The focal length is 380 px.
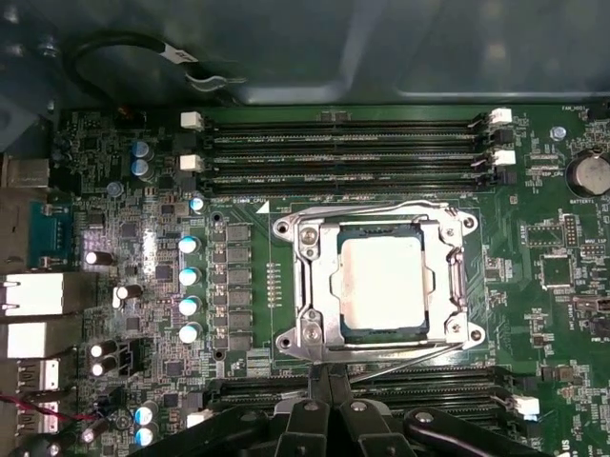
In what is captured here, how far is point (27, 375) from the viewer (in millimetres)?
163

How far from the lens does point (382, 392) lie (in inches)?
7.15

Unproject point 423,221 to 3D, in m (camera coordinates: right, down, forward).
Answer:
(0.059, -0.006, 0.187)

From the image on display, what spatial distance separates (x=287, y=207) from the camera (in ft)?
0.63

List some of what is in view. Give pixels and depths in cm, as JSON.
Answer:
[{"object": "cpu", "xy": [381, 283], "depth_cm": 18.1}, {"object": "green motherboard", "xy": [543, 238], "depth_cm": 19.5}]

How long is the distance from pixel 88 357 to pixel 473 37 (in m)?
0.22

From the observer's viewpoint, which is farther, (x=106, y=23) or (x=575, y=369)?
(x=575, y=369)

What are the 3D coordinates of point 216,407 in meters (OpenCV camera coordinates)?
(-0.039, 0.079, 0.170)

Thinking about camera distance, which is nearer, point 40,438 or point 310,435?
point 310,435

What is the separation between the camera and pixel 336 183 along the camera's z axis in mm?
189

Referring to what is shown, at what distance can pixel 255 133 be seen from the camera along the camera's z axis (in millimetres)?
189

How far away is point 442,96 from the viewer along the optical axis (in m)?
0.19

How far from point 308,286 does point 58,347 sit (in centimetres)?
11.3

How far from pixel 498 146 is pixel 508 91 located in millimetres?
32

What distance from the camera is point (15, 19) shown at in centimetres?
12.1

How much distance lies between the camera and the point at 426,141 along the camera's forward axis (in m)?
0.19

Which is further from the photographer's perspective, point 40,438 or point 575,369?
point 575,369

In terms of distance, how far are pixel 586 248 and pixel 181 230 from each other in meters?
0.21
